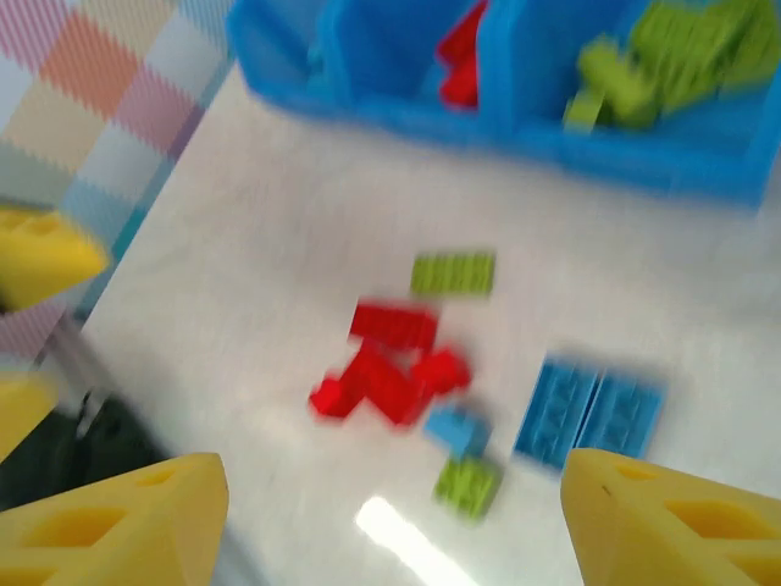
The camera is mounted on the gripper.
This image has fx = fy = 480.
The green brick seen at (448, 274) measures 3 centimetres across.
When the green brick seen at (448, 274) is compared to the small blue brick seen at (452, 424), the one with the greater longest dimension is the green brick.
The z-distance from the camera to the small blue brick seen at (452, 424) is 30 centimetres.
The depth of the green brick seen at (448, 274) is 36 centimetres.
